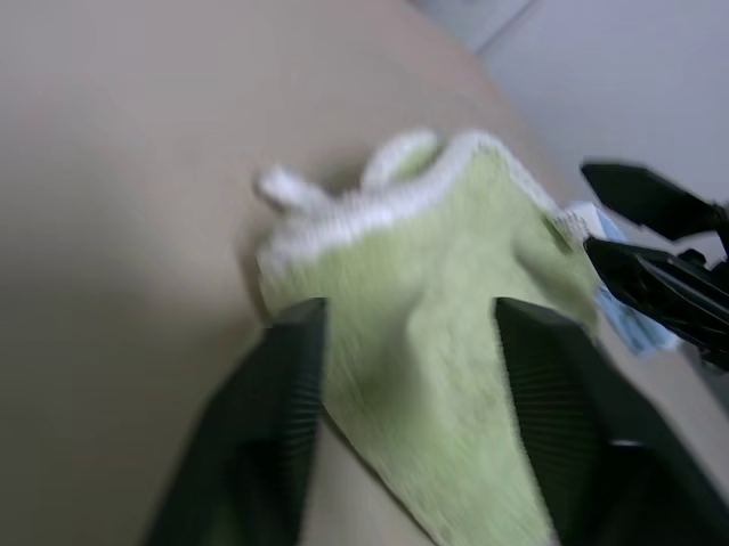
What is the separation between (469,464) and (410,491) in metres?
0.026

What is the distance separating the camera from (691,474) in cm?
6.0

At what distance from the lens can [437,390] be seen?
135 millimetres

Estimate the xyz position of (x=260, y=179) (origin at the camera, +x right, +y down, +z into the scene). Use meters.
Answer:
(-0.035, -0.032, 0.153)

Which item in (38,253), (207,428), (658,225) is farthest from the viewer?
(658,225)

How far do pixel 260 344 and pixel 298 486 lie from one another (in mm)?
24

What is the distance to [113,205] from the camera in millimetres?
112

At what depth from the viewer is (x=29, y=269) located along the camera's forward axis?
3.57 inches

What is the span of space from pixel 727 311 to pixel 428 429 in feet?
0.458

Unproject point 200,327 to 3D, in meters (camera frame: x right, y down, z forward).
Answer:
(-0.040, 0.013, 0.110)

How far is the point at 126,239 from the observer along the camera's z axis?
0.109 m

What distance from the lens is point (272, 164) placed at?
6.40 inches

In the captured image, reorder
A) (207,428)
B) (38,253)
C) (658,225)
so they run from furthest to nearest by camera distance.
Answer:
1. (658,225)
2. (38,253)
3. (207,428)

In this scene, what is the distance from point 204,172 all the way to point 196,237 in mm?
27

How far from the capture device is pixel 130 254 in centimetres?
10.8

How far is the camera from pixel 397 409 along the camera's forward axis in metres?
0.123

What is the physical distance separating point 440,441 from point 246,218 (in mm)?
88

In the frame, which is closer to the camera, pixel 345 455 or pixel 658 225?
pixel 345 455

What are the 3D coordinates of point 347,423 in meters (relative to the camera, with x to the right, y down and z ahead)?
(-0.004, 0.039, 0.116)

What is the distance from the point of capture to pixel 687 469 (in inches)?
2.40

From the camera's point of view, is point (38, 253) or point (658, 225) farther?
point (658, 225)

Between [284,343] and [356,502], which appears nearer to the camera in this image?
[284,343]
